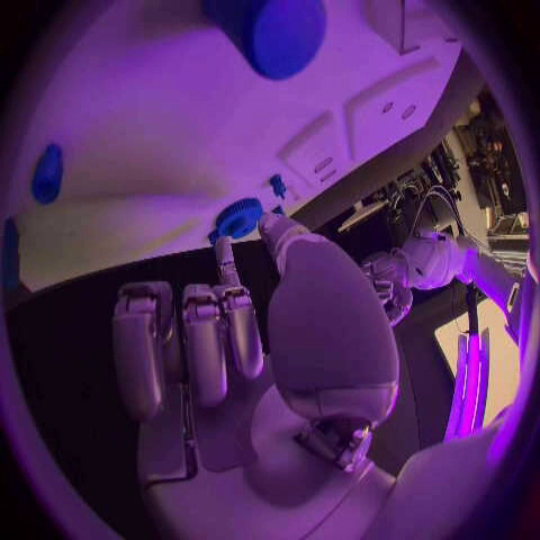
- please estimate depth for the spot at (x=212, y=232)
I need it in millimetres.
- About 189 mm
- What distance separates the spot at (x=289, y=190) from the camera, in millimetres?
- About 190 mm
- nearer the camera? the spot at (x=367, y=140) or the spot at (x=298, y=104)
- The spot at (x=298, y=104)
- Estimate how far from the lens the spot at (x=352, y=150) is. I need it in millimetres.
- About 144 mm
- Determine the distance from the spot at (x=367, y=140) to the spot at (x=212, y=232). I need it in millimetres.
- About 215 mm
- Which has more distance from the camera: the spot at (x=178, y=225) or the spot at (x=277, y=203)?
- The spot at (x=277, y=203)
